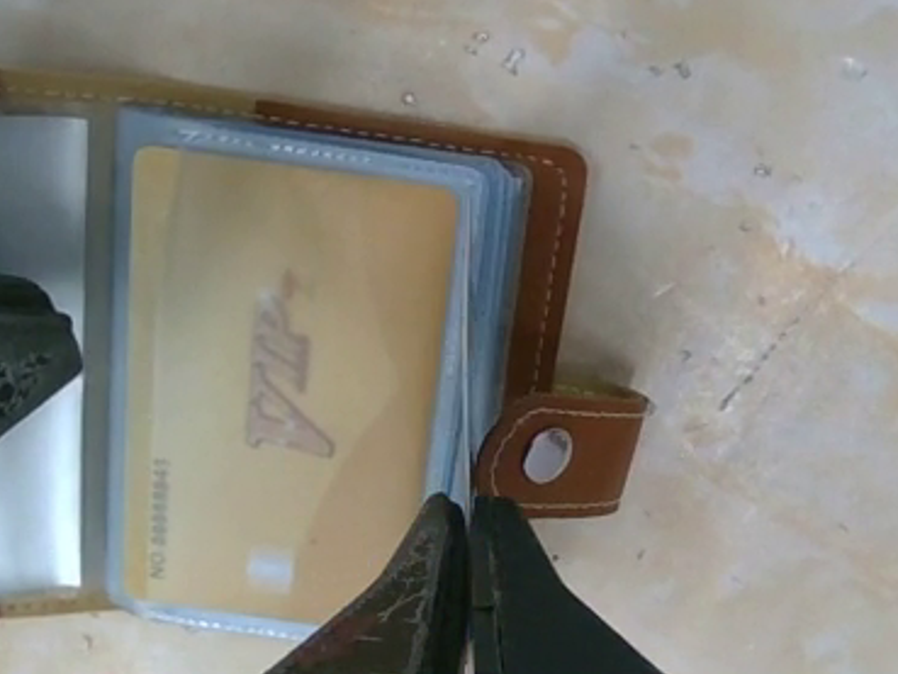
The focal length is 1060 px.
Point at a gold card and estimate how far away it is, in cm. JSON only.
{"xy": [293, 261], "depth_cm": 17.6}
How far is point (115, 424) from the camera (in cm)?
18.8
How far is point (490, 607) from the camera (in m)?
0.100
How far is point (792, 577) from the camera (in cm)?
20.6
